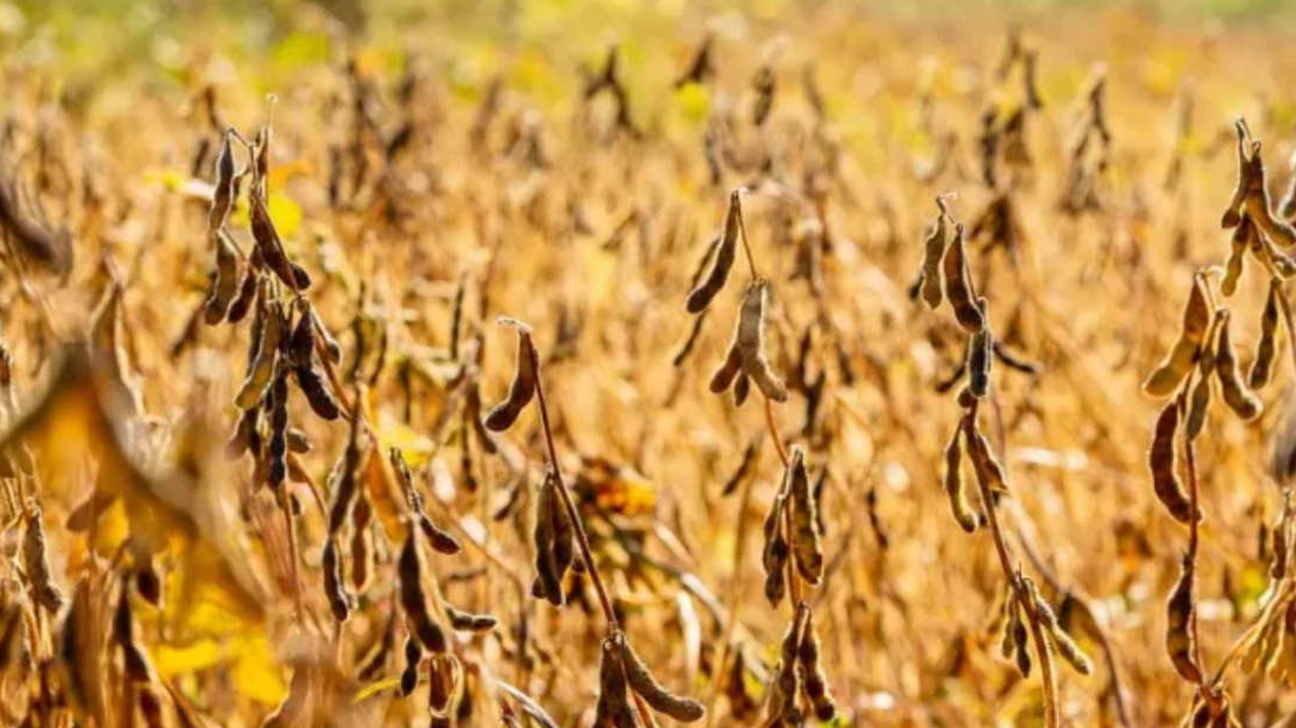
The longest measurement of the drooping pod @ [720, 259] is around 4.1 cm.
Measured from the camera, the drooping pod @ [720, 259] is 96.2 cm away.
